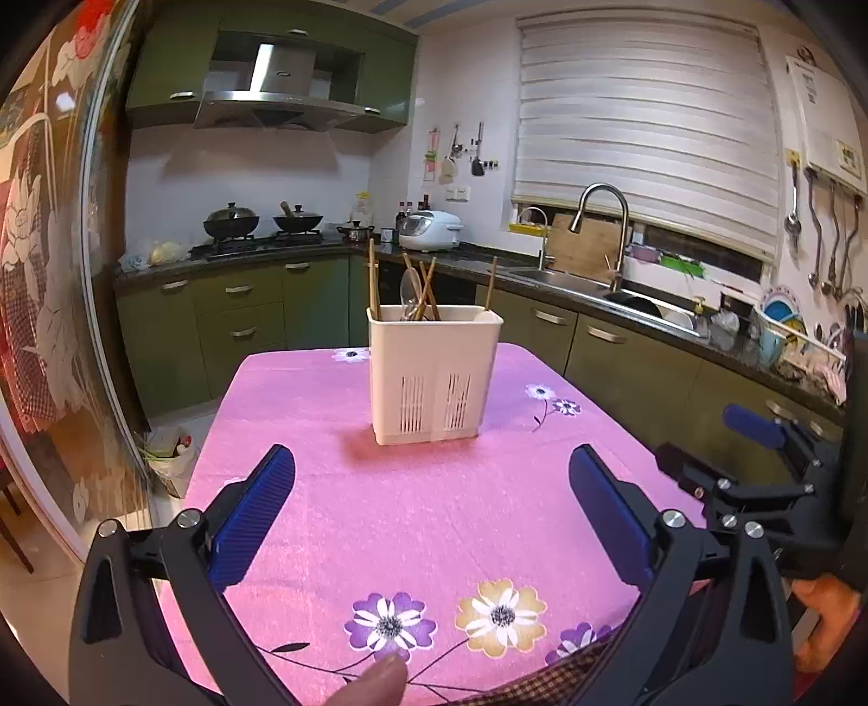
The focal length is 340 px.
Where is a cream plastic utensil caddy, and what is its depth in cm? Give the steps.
Position in the image: (429, 369)
Edges: (370, 375), (491, 370)
Size in pixels = √((491 − 370)² + (375 − 370)²) = 121 px
Actual size ≈ 13.7 cm
Distance from the camera = focal length × actual size ÷ size in pixels = 340 × 13.7 ÷ 121 = 38.5 cm
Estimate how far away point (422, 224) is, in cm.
155.1
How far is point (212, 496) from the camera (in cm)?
27.5
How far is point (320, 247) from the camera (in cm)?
165.9
